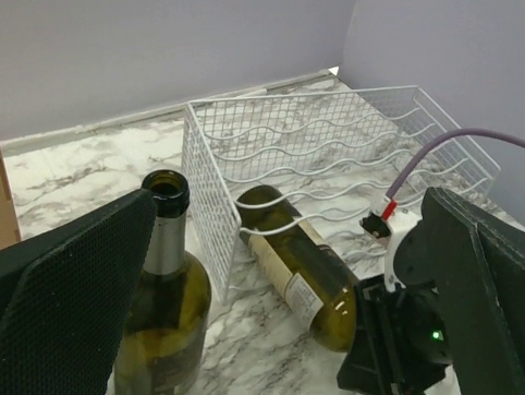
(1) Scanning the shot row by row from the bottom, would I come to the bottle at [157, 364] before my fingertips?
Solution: Yes.
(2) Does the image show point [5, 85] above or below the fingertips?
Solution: Point [5, 85] appears above the fingertips in the image.
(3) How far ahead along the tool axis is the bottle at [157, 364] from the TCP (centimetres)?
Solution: 1.1 cm or so.
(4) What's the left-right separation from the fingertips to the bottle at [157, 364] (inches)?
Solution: Roughly 4.0 in to the left for the bottle at [157, 364].
